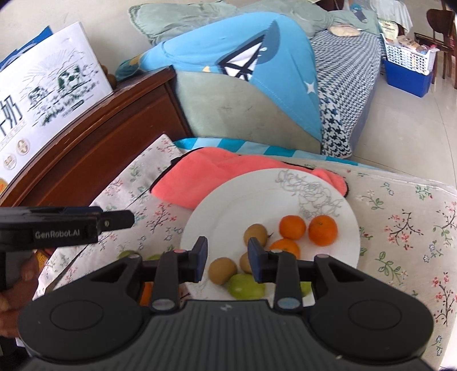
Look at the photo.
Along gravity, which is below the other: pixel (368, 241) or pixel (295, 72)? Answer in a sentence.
It's pixel (368, 241).
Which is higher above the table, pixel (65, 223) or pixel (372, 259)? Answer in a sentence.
Pixel (65, 223) is higher.
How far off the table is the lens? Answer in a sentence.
The camera is at 8.6 inches.
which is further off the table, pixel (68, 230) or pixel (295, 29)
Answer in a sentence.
Pixel (295, 29) is higher.
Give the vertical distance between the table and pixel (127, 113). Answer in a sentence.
It's 5.1 inches up.
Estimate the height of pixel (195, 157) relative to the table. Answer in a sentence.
It's 1.3 inches up.
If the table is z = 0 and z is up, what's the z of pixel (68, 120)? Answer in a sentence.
Its height is 7.4 inches.
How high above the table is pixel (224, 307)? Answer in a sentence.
Its height is 6.2 inches.
